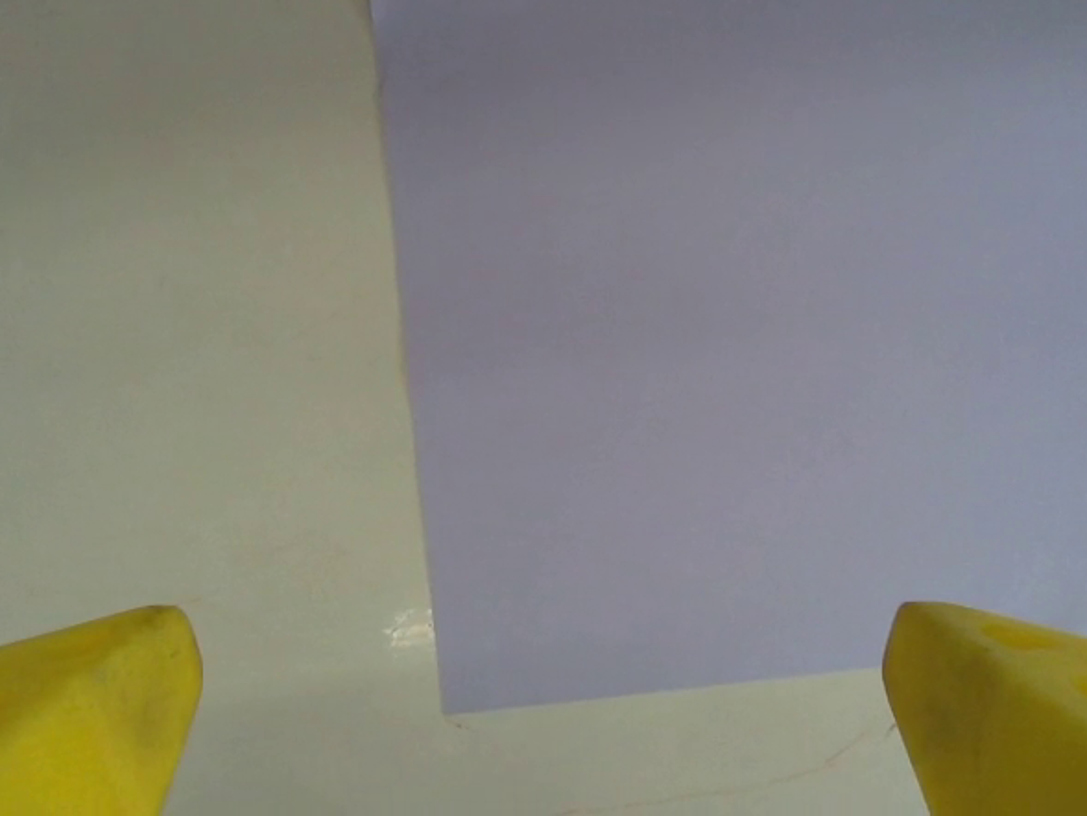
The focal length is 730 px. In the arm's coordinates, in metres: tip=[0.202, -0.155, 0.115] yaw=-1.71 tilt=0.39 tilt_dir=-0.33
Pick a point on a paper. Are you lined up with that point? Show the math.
Paper: pixel (755, 216)
Going straight down, the gripper lands at: (510, 476)
Offset right in the picture ≈ 0.066 m
Offset up in the picture ≈ 0.069 m
Picture right, in the arm's axes = (cos(yaw), sin(yaw)) = (cos(-1.71), sin(-1.71)) = (-0.139, -0.990)
Picture up, in the arm's axes = (-sin(yaw), cos(yaw)) = (0.990, -0.139)
Move = offset right * picture right + offset up * picture up = 0.066 * (-0.139, -0.990) + 0.069 * (0.990, -0.139) = (0.059, -0.075) m
New position = tip + move = (0.202, -0.155) + (0.059, -0.075) = (0.261, -0.230) m
Length of the move = sqrt(0.059^2 + (-0.075)^2) = 0.095 m
Lined up (within 0.02 m)? 0.095 >= 0.02, so no
